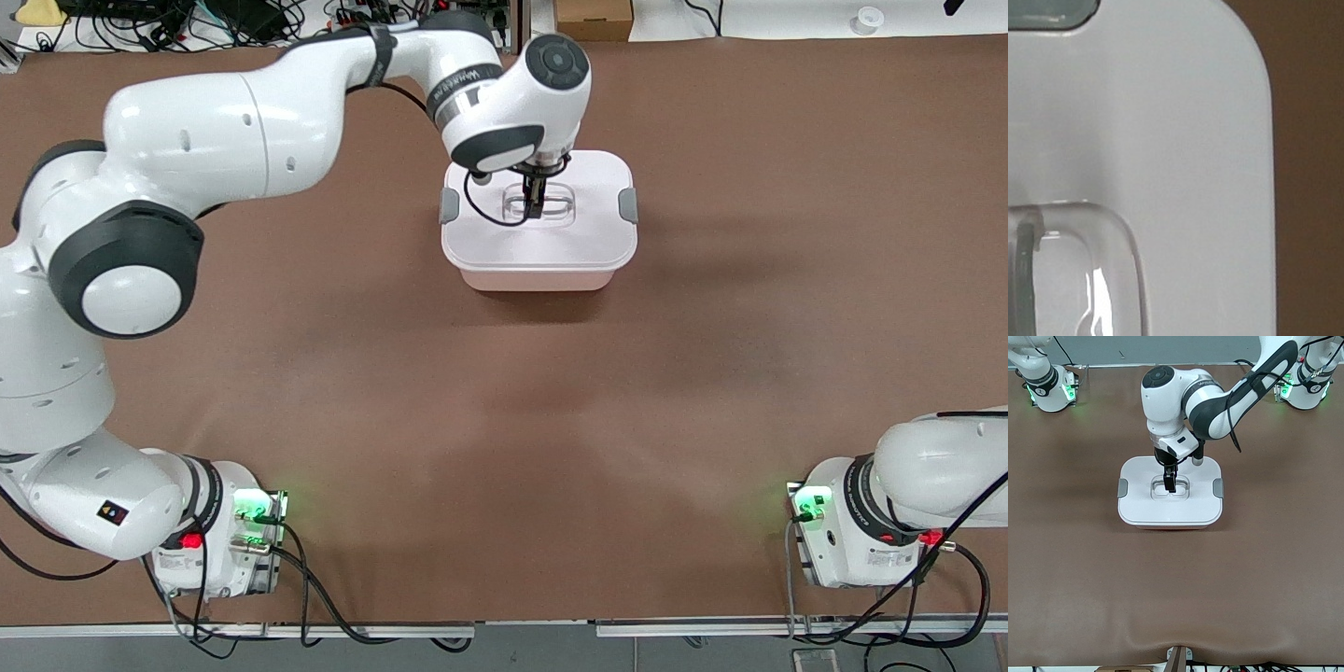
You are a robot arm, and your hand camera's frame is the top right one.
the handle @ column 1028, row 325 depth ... 20.0 cm
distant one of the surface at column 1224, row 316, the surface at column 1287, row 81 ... the surface at column 1287, row 81
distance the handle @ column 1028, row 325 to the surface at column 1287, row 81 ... 30.7 cm
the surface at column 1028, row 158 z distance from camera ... 19.9 cm
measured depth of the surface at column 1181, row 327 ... 23.2 cm
